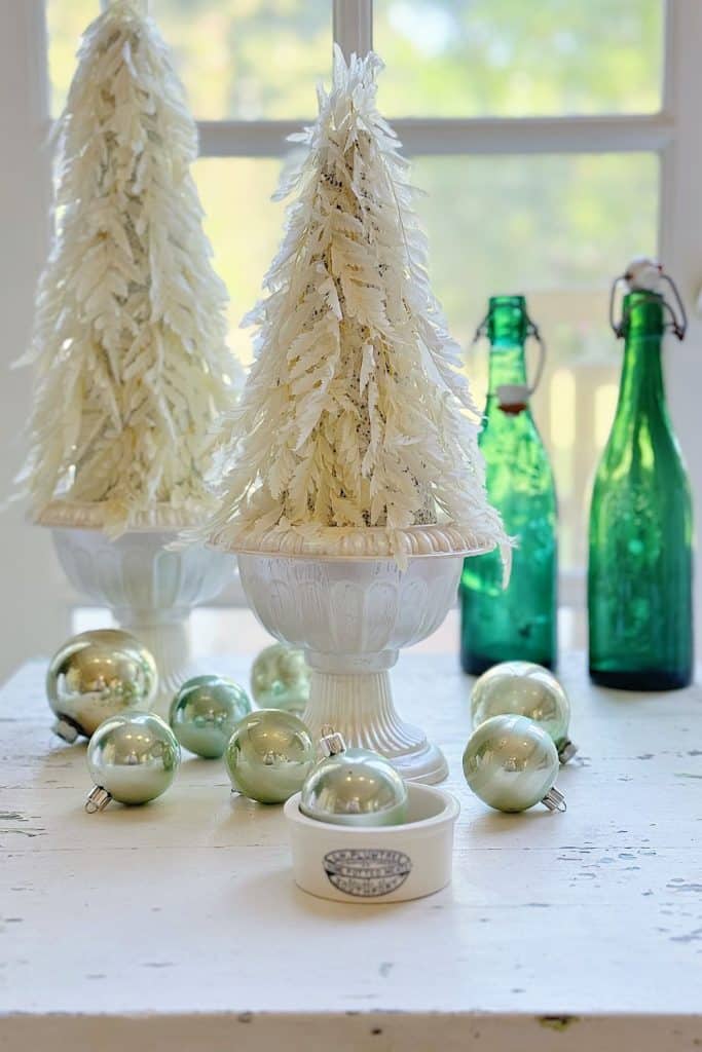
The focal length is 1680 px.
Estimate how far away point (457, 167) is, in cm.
139.8
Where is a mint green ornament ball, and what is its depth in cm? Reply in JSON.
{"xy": [524, 700], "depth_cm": 96.6}
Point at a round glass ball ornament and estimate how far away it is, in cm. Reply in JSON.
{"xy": [98, 680], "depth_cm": 99.3}
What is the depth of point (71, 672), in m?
0.999
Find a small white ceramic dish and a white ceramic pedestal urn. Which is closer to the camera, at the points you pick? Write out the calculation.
Small white ceramic dish: pixel (377, 851), depth: about 78.5 cm
White ceramic pedestal urn: pixel (358, 625), depth: about 91.8 cm
Comparison: 78.5 < 91.8
Answer: small white ceramic dish
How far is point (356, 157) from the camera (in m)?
0.916
